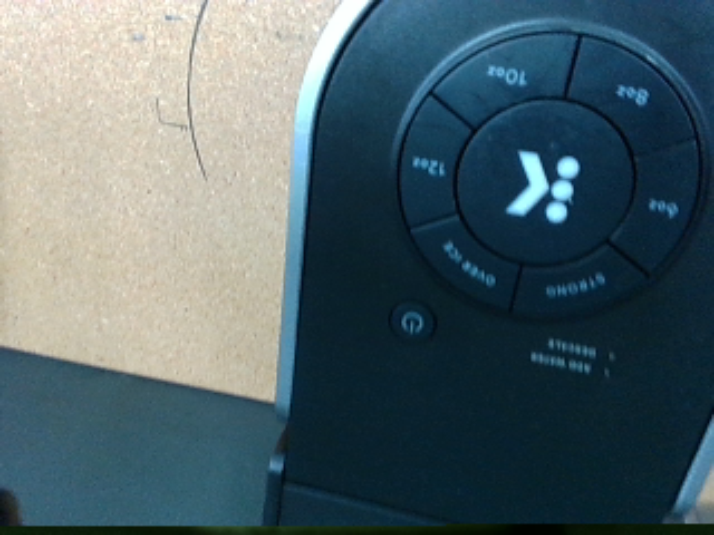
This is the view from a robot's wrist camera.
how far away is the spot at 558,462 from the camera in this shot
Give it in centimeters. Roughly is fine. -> 19
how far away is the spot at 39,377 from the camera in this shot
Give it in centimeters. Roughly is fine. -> 59
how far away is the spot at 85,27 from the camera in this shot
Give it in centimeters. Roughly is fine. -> 49
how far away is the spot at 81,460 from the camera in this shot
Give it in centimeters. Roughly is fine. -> 51
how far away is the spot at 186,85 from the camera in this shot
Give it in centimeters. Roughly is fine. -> 49
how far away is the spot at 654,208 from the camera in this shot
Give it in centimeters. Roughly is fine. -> 15
